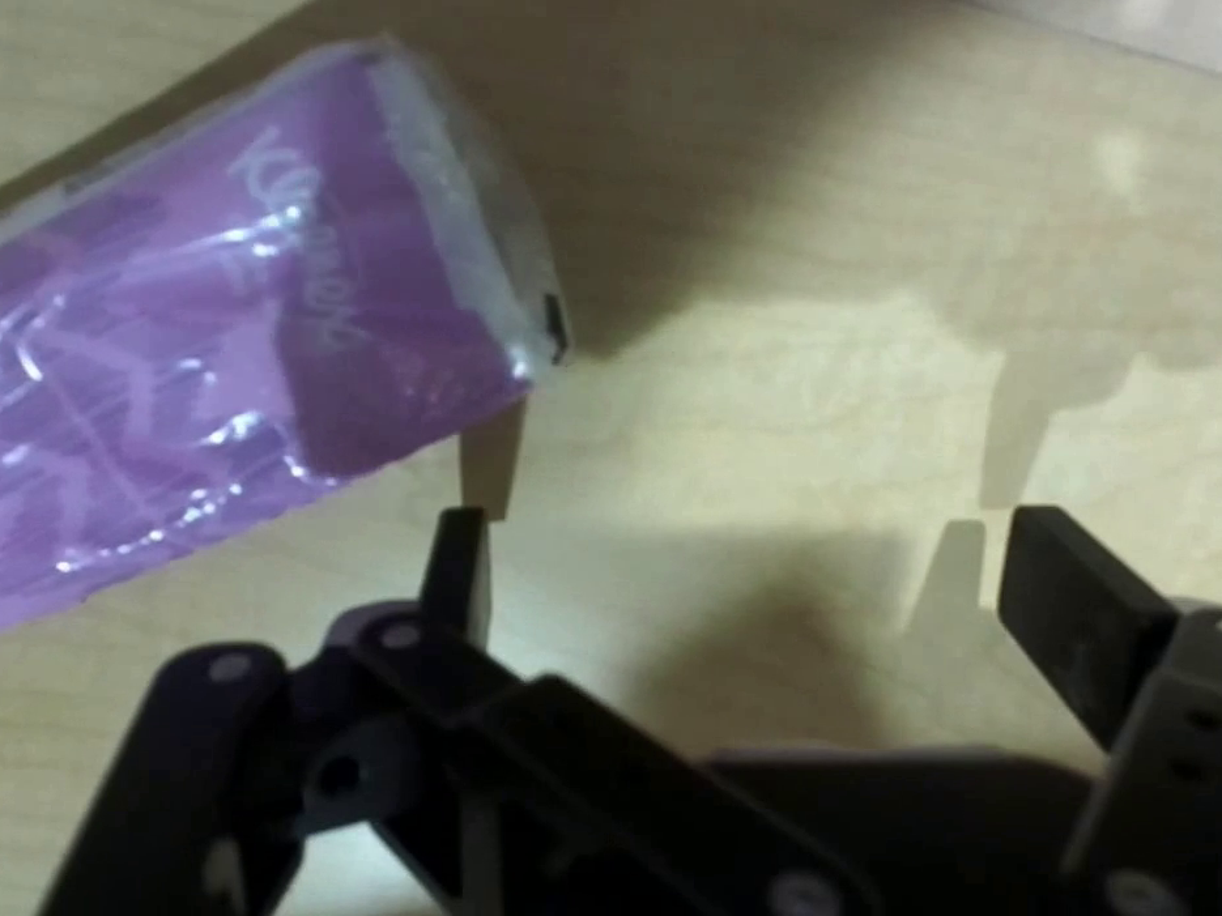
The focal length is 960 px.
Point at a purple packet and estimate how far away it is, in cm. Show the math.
Position in the image: (162, 354)
Opposite edges: (78, 173), (257, 522)
Apparent span = √((257 - 78)² + (522 - 173)²) = 392 px
Physical span ≈ 5.9 cm
Depth = focal length × physical span / apparent span = 960 × 5.9 / 392 = 14.4 cm
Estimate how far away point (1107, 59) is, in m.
0.154
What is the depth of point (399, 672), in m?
0.108
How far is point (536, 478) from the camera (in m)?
0.170
